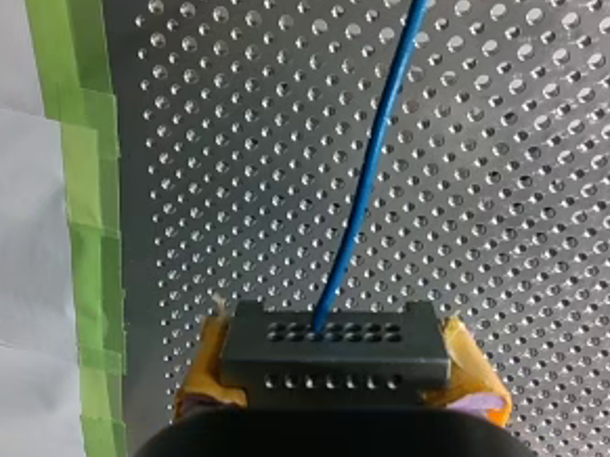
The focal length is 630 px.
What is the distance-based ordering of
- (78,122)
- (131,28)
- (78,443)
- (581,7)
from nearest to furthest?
(581,7), (131,28), (78,122), (78,443)

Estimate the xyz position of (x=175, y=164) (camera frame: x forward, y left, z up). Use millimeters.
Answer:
(444, 90, 44)

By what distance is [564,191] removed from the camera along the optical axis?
1.324 ft

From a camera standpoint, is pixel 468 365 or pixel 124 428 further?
pixel 124 428

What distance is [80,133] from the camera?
44.4 cm

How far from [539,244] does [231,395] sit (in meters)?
0.35

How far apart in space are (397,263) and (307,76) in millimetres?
148

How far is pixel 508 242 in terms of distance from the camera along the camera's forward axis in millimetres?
429

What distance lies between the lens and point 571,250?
0.42 metres

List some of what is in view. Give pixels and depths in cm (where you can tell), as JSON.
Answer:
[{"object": "dark connector", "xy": [336, 349], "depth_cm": 11.6}, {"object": "blue cable", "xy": [369, 160]}, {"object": "perforated table", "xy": [558, 191], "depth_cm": 40.4}]

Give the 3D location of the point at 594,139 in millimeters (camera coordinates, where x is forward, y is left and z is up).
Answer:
(383, -177, 54)

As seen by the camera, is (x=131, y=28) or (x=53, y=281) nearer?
(x=131, y=28)

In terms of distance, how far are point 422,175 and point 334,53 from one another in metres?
0.10

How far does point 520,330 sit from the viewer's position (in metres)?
0.47

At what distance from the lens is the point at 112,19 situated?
1.306 feet

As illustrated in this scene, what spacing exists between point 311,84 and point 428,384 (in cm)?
30.6

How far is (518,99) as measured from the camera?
37.9cm

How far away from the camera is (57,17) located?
1.324 feet
